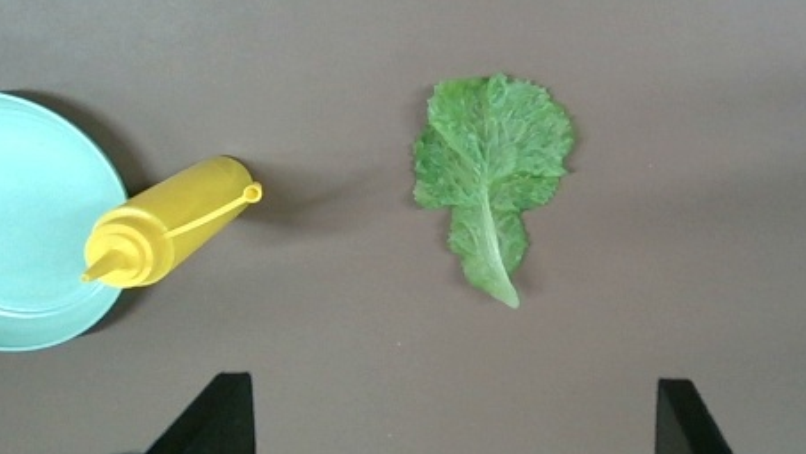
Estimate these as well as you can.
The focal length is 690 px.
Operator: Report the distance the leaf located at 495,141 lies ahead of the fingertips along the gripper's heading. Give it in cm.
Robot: 34.4 centimetres
